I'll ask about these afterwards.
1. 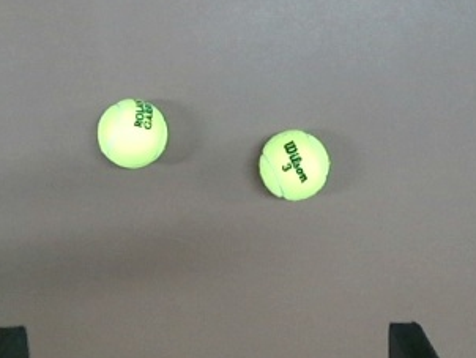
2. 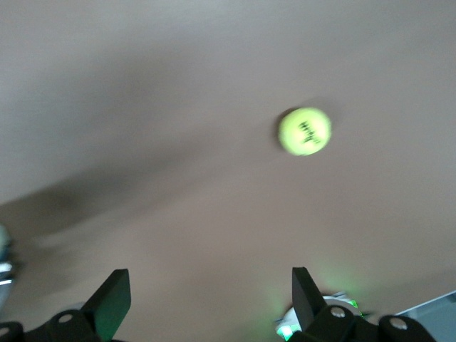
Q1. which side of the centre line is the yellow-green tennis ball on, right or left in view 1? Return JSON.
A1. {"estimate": "left"}

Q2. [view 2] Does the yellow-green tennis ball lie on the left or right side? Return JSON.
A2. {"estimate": "right"}

